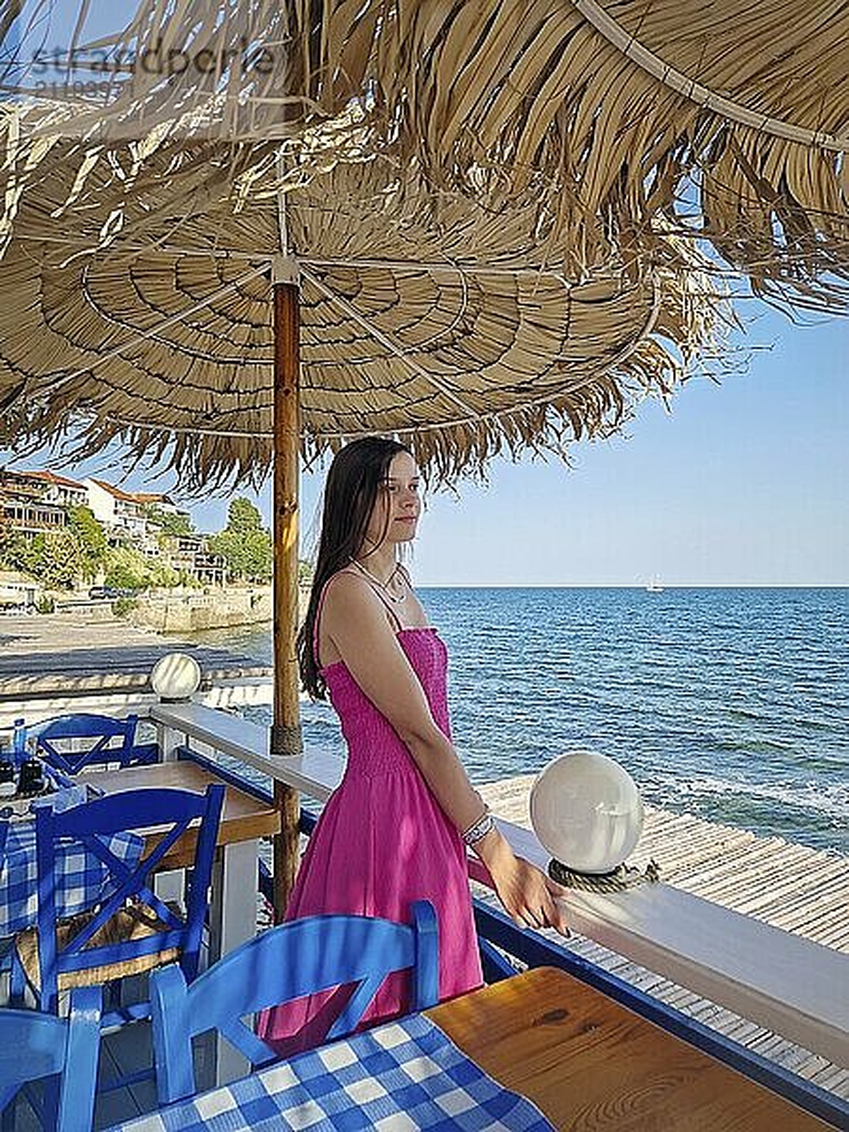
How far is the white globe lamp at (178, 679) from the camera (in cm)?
328.5
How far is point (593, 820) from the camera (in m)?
1.369
